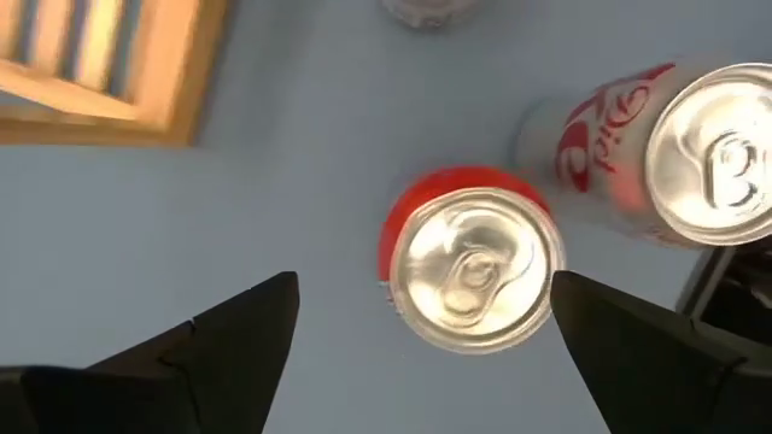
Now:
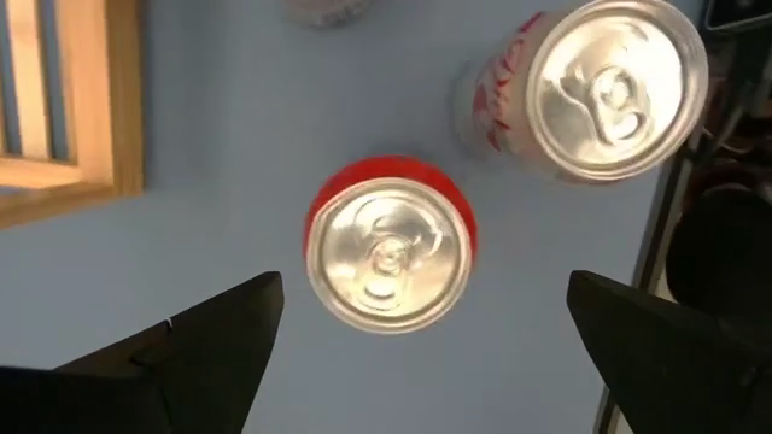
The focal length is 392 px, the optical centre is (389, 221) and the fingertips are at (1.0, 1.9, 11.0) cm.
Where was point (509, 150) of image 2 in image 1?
[600, 193]
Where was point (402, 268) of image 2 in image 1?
[488, 285]
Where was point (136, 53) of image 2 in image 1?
[221, 9]
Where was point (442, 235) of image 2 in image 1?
[535, 258]
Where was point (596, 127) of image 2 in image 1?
[707, 189]
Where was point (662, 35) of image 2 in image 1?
out of view
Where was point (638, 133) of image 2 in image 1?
[746, 203]
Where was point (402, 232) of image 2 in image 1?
[495, 247]
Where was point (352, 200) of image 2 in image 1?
[449, 205]
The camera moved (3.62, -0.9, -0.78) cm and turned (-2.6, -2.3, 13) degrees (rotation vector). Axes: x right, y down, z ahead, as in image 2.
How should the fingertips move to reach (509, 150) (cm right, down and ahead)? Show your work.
Same point in image 1: (600, 193)
Lens distortion: small
Corrected for the turn = (600, 193) rotated by (2.6, 2.3, -13) degrees = (608, 124)
Parallax in x = 608 - 509 = 99 px
Pixels from centre = 608 - 389 = 219 px
Depth = (focal length * move right - pixels from centre * move ahead) / parallax = (392 * 3.62 - 219 * (-0.78)) / 99 = (1419.04 - (-170.82)) / 99 = 1589.86 / 99 = 16.1 cm
Right of the camera = (x - centre x) * depth / focal length = (509 - 389) * 16.1 / 392 = 4.9 cm
Down from the camera = (y - centre y) * depth / focal length = (150 - 221) * 16.1 / 392 = -2.9 cm
From the fingertips = (right, down, depth) - fingertips = (4.9, -2.9, 16.1) - (1.0, 1.9, 11.0) = (3.9, -4.8, 5.1) cm
Would the fingertips close on that exact spot? no
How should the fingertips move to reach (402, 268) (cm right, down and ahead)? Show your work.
Same point in image 1: (488, 285)
Lens distortion: small
Corrected for the turn = (488, 285) rotated by (2.6, 2.3, -13) degrees = (514, 242)
Parallax in x = 514 - 402 = 112 px
Pixels from centre = 514 - 389 = 125 px
Depth = (focal length * move right - pixels from centre * move ahead) / parallax = (392 * 3.62 - 125 * (-0.78)) / 112 = (1419.04 - (-97.5)) / 112 = 1516.54 / 112 = 13.5 cm
Right of the camera = (x - centre x) * depth / focal length = (402 - 389) * 13.5 / 392 = 0.4 cm
Down from the camera = (y - centre y) * depth / focal length = (268 - 221) * 13.5 / 392 = 1.6 cm
From the fingertips = (right, down, depth) - fingertips = (0.4, 1.6, 13.5) - (1.0, 1.9, 11.0) = (-0.6, -0.3, 2.5) cm
Would the fingertips close on that exact spot? no
